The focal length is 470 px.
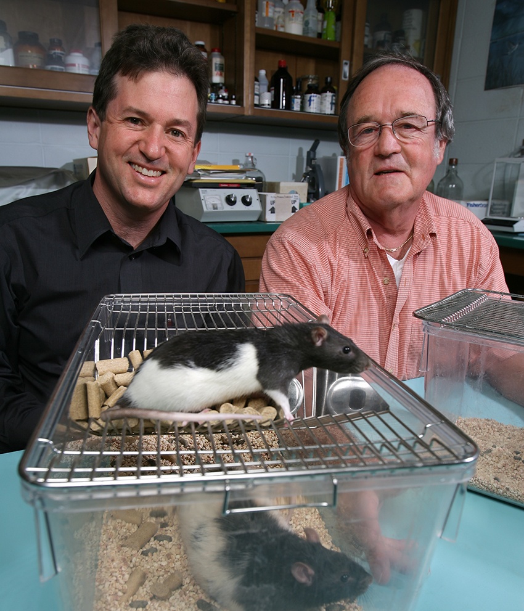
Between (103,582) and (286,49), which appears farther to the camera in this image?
(286,49)

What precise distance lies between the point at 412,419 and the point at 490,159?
3.84m

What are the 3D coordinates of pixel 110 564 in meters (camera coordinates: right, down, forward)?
(-0.16, 0.28, 0.51)

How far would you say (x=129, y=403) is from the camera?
0.70 meters

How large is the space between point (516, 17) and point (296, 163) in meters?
1.92

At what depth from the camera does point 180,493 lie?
1.35 ft

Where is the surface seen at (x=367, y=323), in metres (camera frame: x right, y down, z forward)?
(0.35, 0.06, 1.55)

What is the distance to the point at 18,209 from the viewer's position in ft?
4.70

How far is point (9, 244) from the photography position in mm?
1349

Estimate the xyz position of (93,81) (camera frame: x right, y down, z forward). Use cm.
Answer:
(-94, -124, 262)

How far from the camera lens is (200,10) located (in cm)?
299

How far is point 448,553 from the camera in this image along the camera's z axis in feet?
2.22

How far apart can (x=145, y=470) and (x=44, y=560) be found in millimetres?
112

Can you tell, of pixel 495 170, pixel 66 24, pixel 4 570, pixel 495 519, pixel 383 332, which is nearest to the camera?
pixel 4 570

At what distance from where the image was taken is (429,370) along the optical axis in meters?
0.92

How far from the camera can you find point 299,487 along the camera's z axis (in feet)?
1.46

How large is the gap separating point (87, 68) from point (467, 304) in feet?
8.49

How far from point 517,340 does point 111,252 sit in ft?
3.66

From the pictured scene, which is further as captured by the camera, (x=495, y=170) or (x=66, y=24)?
(x=495, y=170)

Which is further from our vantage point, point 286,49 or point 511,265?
point 286,49

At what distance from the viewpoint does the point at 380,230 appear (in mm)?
1660

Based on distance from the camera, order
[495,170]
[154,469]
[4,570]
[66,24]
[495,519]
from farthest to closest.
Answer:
[495,170] → [66,24] → [495,519] → [4,570] → [154,469]

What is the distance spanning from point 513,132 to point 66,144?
326 centimetres
